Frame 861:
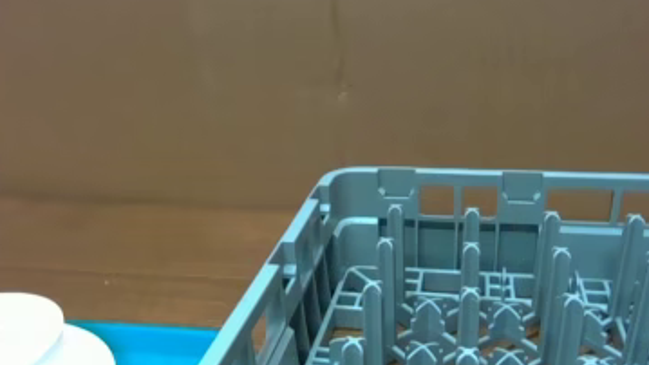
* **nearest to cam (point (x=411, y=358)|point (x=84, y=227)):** Point (x=411, y=358).
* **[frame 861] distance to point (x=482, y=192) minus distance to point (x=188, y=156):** -20.1 cm.
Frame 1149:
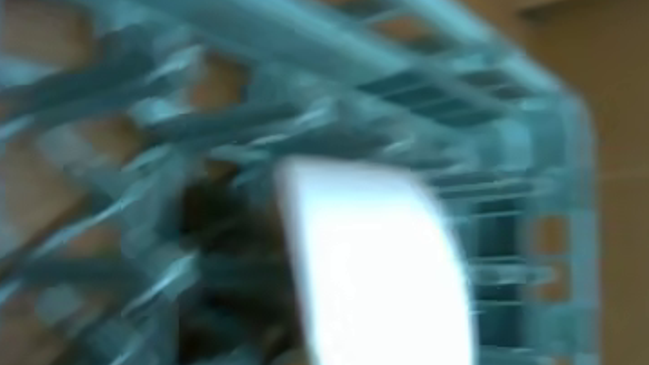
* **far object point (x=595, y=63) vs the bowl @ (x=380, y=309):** Point (x=595, y=63).
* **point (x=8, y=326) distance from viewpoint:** 18.5 cm.
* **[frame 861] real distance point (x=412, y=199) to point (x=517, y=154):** 17.4 cm.
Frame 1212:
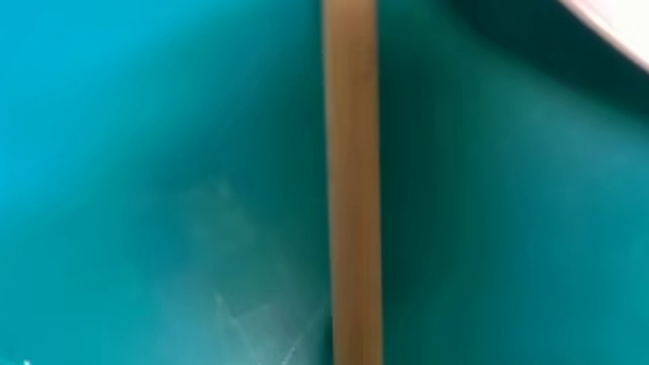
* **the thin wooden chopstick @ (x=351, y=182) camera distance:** 9.0 cm.
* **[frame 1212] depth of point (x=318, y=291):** 10.4 cm.
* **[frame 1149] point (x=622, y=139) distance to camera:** 51.2 cm.
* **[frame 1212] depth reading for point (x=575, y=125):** 9.2 cm.
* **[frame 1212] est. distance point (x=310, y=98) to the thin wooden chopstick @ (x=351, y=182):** 1.8 cm.
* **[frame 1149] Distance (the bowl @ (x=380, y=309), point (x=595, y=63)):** 45.6 cm.
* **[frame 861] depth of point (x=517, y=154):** 57.4 cm.
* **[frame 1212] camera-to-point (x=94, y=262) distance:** 11.1 cm.
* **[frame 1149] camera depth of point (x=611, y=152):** 51.6 cm.
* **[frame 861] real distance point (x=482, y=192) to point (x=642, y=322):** 15.7 cm.
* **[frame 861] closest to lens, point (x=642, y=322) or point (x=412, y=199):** Point (x=642, y=322).
